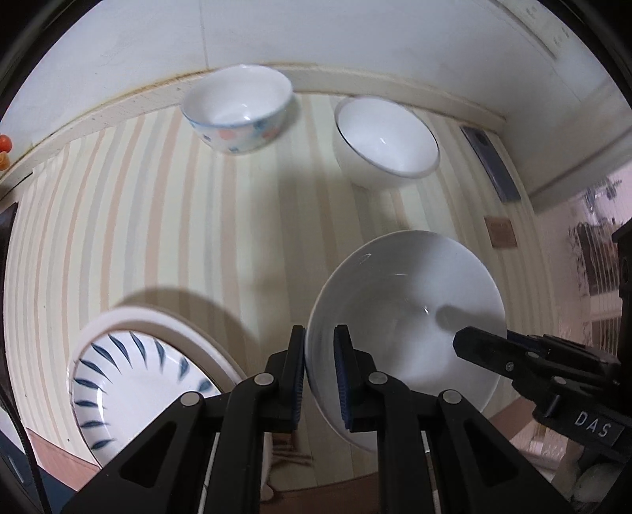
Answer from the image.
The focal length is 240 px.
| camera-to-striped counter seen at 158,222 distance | 20.6 centimetres |
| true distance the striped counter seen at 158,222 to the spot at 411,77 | 39.8 centimetres |
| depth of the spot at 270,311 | 20.8 centimetres |
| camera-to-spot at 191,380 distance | 15.6 centimetres |
